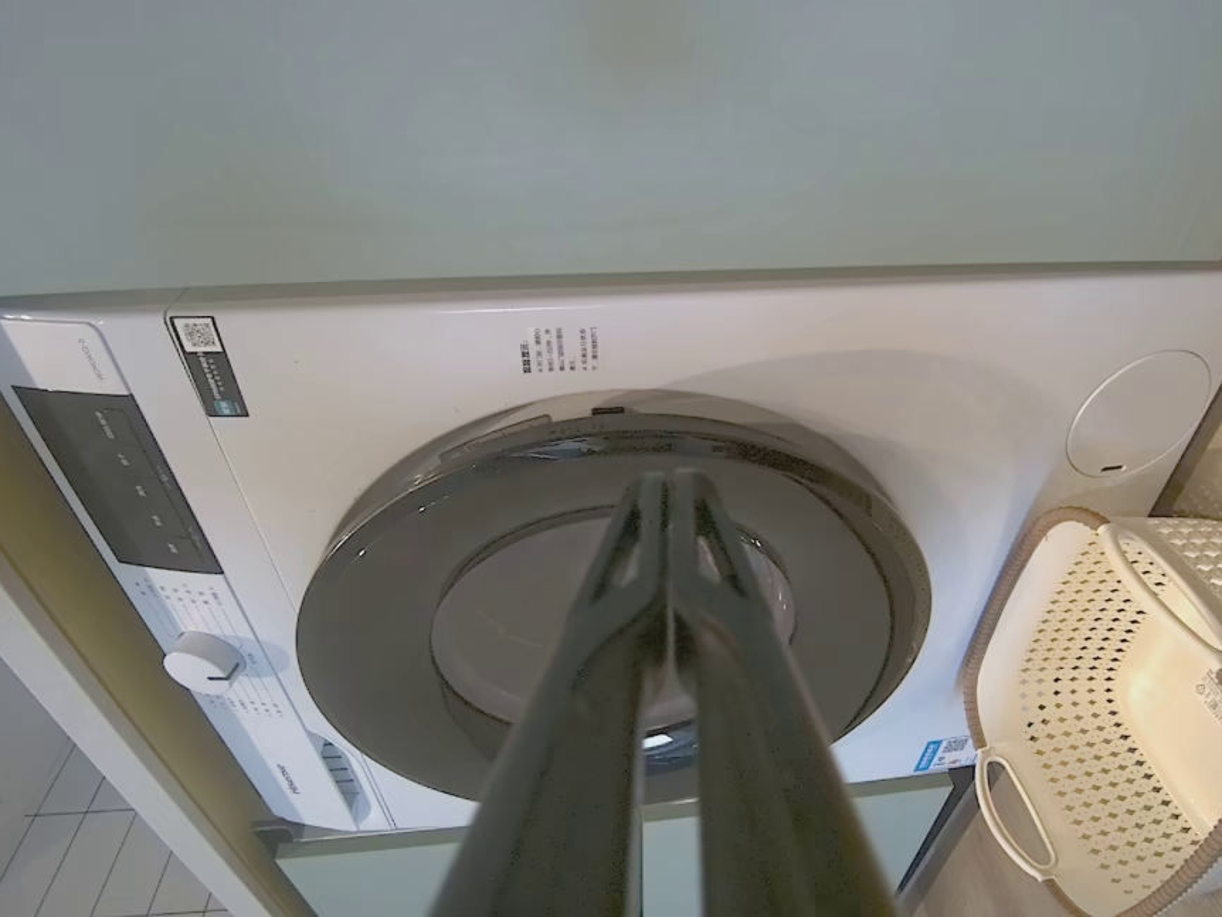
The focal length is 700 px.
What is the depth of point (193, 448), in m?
0.405
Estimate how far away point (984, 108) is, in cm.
35.3
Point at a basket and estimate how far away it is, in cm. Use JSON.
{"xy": [1185, 692], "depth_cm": 54.8}
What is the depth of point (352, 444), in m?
0.416
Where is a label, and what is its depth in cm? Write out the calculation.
Position in the image: (190, 326)
Opposite edges: (189, 316), (226, 416)
Size in pixels = √((226 - 189)² + (416 - 316)²) = 107 px
Physical size ≈ 6.0 cm
Depth = focal length × physical size / size in pixels = 700 × 6.0 / 107 = 39.3 cm
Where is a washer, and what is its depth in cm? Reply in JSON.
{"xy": [342, 454], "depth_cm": 41.8}
